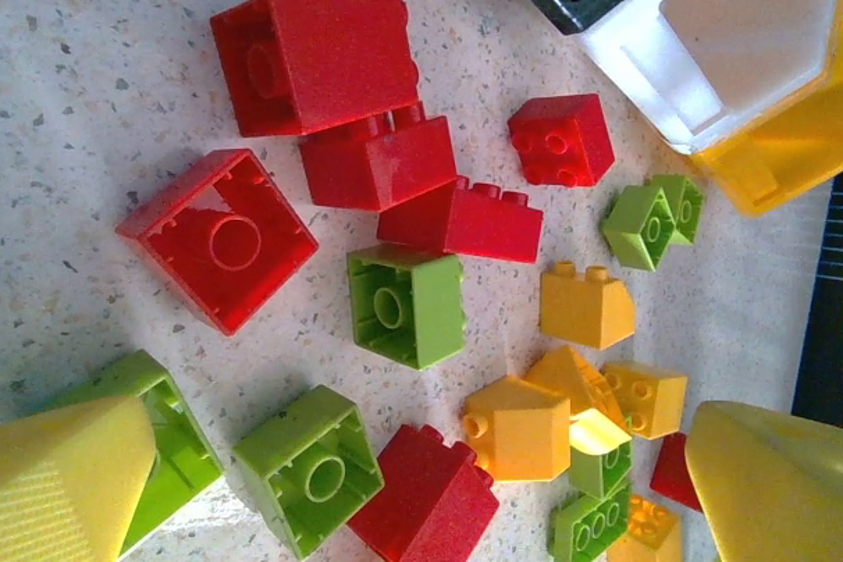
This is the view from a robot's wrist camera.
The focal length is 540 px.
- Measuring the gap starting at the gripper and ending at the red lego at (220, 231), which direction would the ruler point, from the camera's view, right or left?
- Left.
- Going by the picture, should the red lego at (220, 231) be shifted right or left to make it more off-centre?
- Left.
